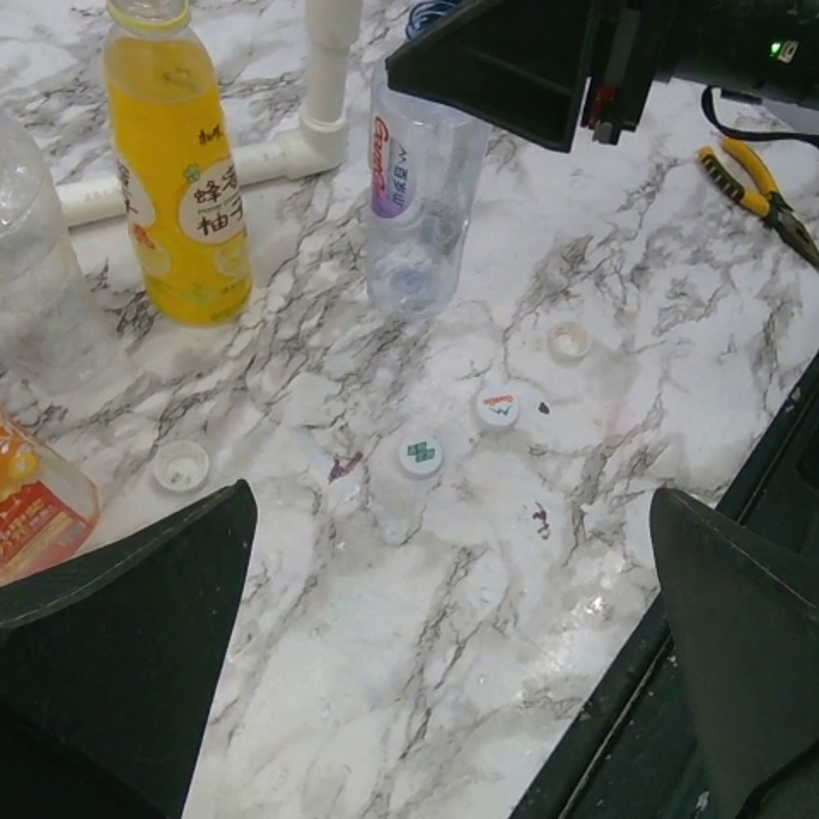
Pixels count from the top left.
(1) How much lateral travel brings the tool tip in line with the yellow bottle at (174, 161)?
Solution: left by 14cm
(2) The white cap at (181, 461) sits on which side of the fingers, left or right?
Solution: left
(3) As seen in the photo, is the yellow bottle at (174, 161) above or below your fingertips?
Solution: above
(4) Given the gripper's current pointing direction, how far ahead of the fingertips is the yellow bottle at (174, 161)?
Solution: 22cm
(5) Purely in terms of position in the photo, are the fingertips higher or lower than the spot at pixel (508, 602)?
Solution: higher
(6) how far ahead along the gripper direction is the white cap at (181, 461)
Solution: 16cm
